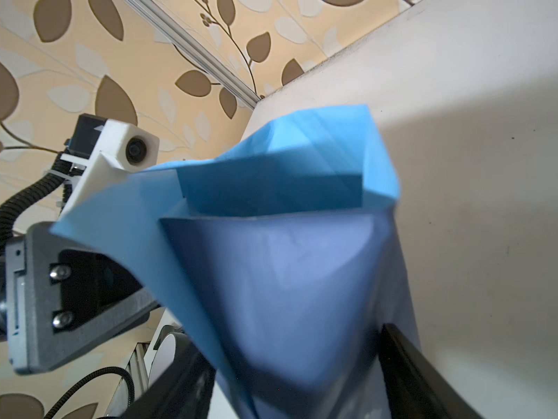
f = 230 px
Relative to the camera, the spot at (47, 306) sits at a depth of 0.132 m.
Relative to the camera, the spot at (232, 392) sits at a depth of 0.081 m.
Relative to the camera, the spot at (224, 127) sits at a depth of 0.746 m.
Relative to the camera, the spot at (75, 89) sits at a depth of 0.554 m.
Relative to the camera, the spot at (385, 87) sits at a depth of 0.311 m.
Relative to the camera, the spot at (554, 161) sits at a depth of 0.146 m.
